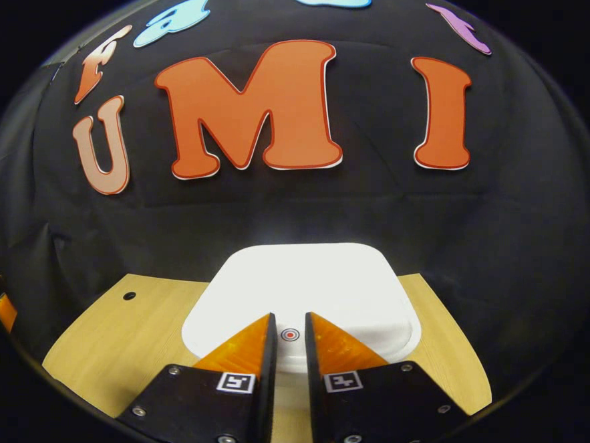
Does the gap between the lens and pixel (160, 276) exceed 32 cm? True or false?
true
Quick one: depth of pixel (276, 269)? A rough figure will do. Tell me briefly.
Close to 24 cm.
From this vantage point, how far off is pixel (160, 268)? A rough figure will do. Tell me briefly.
57 cm from the camera.
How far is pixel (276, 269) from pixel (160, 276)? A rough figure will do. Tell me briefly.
Approximately 57 cm.
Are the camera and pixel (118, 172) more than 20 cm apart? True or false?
true
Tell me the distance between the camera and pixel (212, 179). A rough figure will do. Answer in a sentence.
Its depth is about 39 cm.
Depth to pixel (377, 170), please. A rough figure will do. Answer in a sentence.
The camera is 37 cm from pixel (377, 170).
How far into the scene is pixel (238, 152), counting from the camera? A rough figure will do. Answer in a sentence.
It's 35 cm away.
